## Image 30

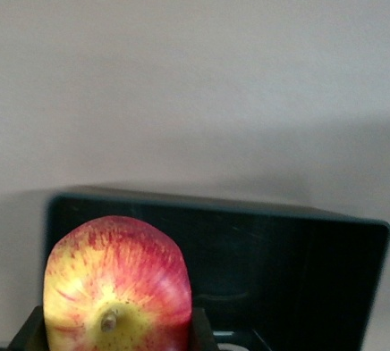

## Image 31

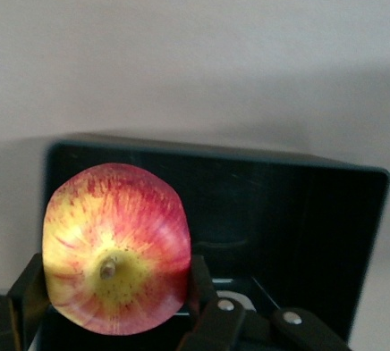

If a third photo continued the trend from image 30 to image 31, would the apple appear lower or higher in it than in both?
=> higher
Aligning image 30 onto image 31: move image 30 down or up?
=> up
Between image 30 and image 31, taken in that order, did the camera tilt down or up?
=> down
